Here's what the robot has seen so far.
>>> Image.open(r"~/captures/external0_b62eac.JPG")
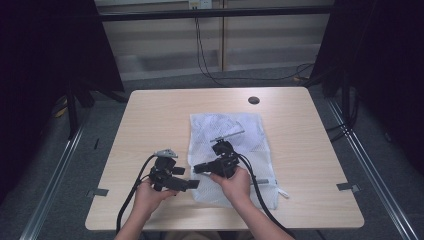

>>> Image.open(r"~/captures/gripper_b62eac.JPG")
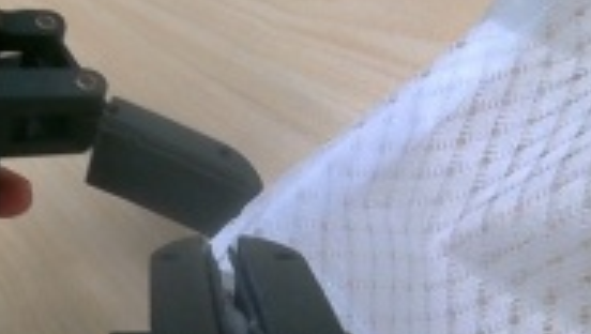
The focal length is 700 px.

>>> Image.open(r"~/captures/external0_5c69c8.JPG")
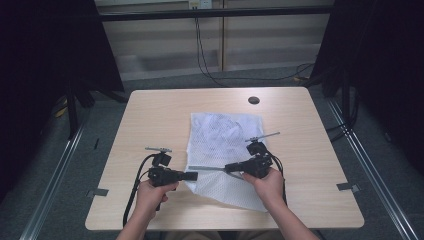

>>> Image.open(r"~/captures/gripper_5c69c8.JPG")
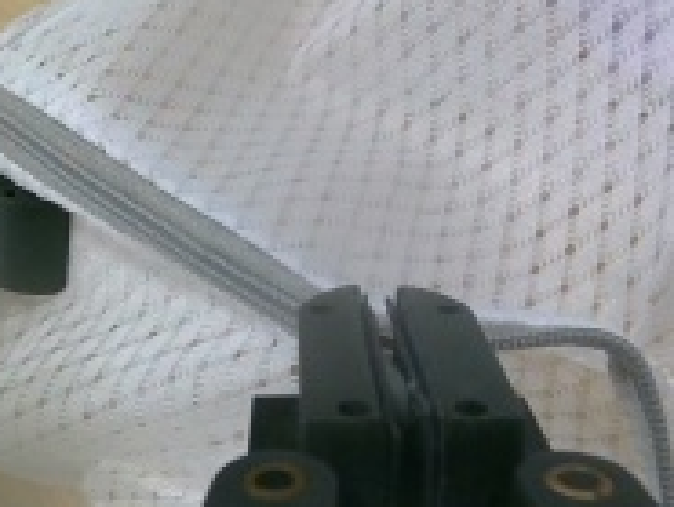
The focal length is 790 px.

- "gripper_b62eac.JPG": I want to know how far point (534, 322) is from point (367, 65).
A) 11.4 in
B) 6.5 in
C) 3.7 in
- C) 3.7 in
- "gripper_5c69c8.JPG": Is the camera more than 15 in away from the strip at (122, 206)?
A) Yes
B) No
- B) No
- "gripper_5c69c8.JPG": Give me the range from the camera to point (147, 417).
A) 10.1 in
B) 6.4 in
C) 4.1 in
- B) 6.4 in
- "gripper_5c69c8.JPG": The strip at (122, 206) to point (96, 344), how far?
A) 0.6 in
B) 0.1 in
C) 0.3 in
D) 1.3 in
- D) 1.3 in
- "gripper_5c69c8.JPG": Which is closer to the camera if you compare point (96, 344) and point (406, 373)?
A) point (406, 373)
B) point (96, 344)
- A) point (406, 373)
